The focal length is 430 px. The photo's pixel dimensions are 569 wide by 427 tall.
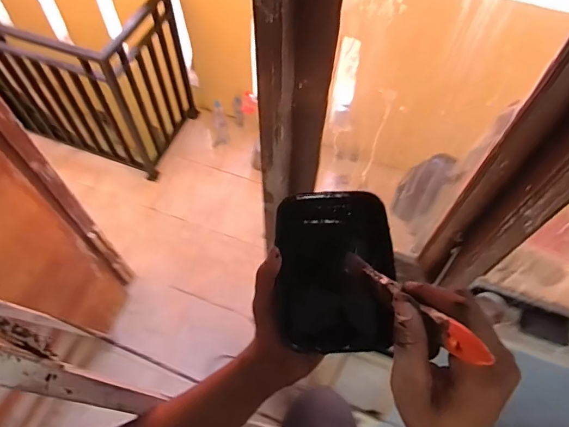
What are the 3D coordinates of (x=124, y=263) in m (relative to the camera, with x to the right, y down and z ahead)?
(-0.769, 0.240, 2.057)

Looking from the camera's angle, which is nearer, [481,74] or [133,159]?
[481,74]

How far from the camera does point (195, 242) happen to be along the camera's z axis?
2.334 meters

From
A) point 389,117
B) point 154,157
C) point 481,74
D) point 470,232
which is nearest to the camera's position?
point 481,74

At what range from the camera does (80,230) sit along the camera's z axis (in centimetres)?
157.5

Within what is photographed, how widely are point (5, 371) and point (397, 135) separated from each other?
62.1cm

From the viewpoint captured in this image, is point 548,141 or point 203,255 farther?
point 203,255

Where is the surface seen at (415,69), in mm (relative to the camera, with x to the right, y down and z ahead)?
(184, -203, 602)

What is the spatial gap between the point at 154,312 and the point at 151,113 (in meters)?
1.083

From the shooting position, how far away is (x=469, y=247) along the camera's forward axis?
0.806m

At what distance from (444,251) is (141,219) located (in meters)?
1.829

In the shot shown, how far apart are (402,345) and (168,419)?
0.250 metres

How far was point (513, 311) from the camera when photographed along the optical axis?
3.279 feet

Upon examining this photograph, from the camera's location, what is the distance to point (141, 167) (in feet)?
8.257

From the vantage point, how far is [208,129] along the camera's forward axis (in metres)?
2.676

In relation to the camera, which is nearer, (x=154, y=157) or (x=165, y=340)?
(x=165, y=340)

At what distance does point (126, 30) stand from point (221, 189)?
40.13 inches

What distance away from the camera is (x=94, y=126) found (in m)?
2.435

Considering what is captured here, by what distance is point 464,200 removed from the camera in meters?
0.778

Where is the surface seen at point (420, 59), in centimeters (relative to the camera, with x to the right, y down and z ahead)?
(18.6, -21.2, 58.6)

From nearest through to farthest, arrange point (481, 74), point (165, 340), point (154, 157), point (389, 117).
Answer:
point (481, 74)
point (389, 117)
point (165, 340)
point (154, 157)

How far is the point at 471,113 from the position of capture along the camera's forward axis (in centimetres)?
62.3

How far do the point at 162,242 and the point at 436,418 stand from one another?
2.133 metres
